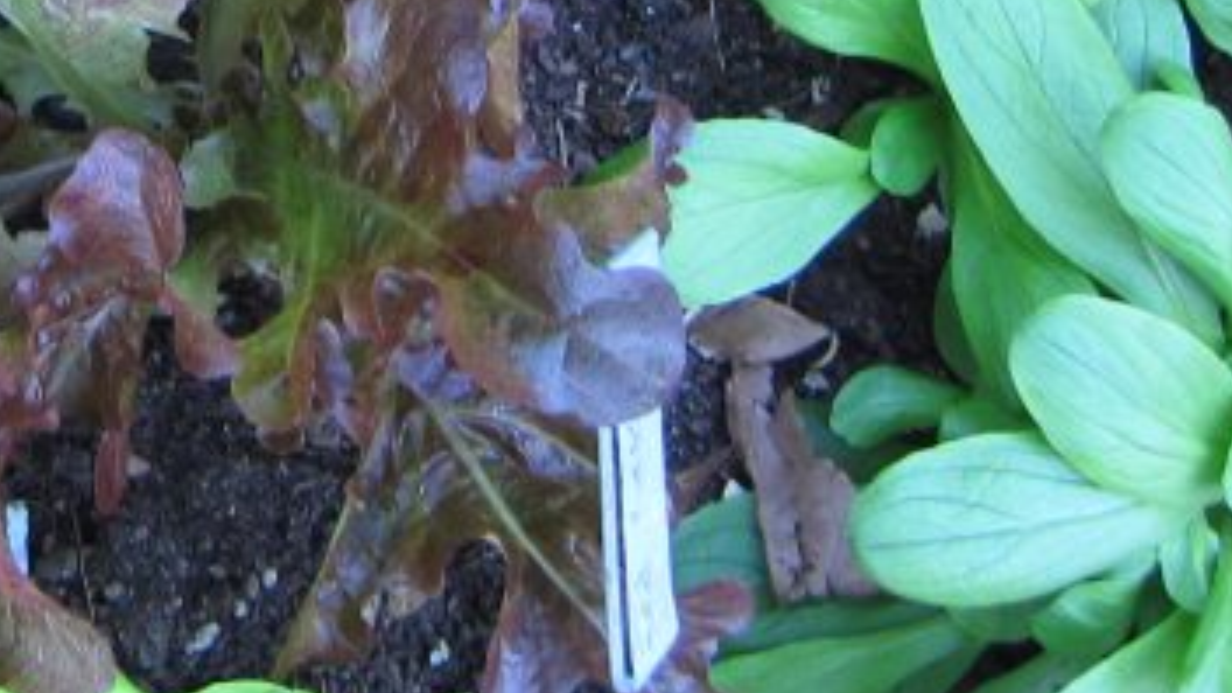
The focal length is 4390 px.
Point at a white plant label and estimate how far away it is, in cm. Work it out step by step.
Location: (635, 537)
Edges: (635, 243), (638, 687)
Apparent size = √((638 - 635)² + (687 - 243)²) = 444 px
Actual size ≈ 8.2 cm
Depth = focal length · actual size / apparent size = 4390 · 8.2 / 444 = 81.1 cm
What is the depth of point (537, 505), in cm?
83.7
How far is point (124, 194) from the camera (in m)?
0.797
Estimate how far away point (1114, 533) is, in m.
0.919
